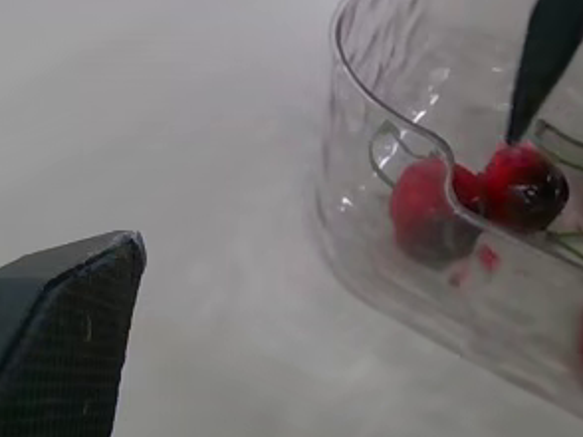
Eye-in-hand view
Estimate how far the point at <544, 372> lies from the point at <363, 300> in the physical scene.
a: 4.4 inches
b: 8.6 inches
c: 1.1 inches
d: 2.2 inches
=> d
Estimate the camera's range to the point at <215, 306>.
a: 14.9 inches
b: 9.0 inches
=> b
From where the camera stands, is the point at <544, 372> or the point at <193, 171> closer?
a: the point at <544, 372>
b: the point at <193, 171>
=> a
How far do you reckon the point at <478, 384> is from the point at <193, 171>?
a: 4.5 inches
b: 6.9 inches
=> a
How far is the point at <371, 364> from the point at <215, 306>?
a: 3.9 inches
b: 1.9 inches
=> b
